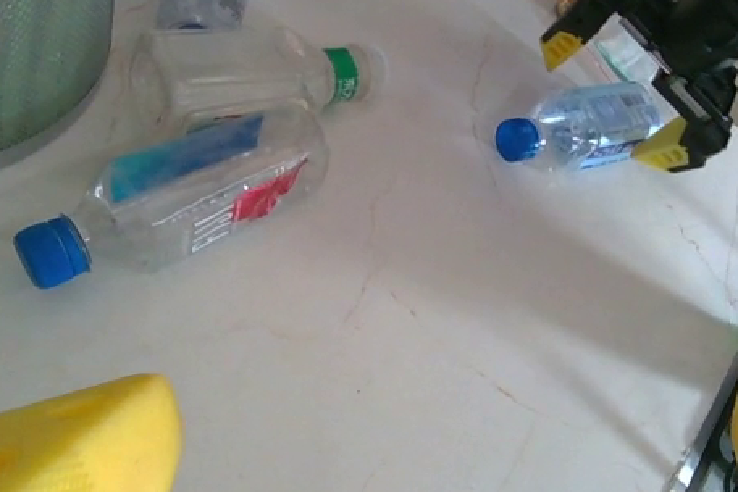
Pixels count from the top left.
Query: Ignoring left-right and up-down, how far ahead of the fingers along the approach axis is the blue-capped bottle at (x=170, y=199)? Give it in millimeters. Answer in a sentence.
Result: Along the tool axis, the blue-capped bottle at (x=170, y=199) sits beyond the tool tip by 207 mm.
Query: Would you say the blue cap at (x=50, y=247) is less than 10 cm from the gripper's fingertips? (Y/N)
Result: N
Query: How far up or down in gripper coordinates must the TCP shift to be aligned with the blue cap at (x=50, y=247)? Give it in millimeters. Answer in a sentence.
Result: The TCP, moving up or down in the tool frame to center on the blue cap at (x=50, y=247), needs to go 85 mm down.
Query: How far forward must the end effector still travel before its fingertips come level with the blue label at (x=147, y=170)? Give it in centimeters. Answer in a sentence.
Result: The approach depth from the fingertips to the blue label at (x=147, y=170) is about 21.5 cm.
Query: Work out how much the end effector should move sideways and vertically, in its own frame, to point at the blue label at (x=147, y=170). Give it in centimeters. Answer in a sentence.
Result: The sideways and vertical offset from the gripper's axis to the blue label at (x=147, y=170) is 15.2 cm left and 6.5 cm down.
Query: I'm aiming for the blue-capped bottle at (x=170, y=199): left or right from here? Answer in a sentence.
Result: The lateral correction needed for the blue-capped bottle at (x=170, y=199) is to the left.
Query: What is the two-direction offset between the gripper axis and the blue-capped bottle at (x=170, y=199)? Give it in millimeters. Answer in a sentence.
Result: The sideways and vertical offset from the gripper's axis to the blue-capped bottle at (x=170, y=199) is 140 mm left and 77 mm down.
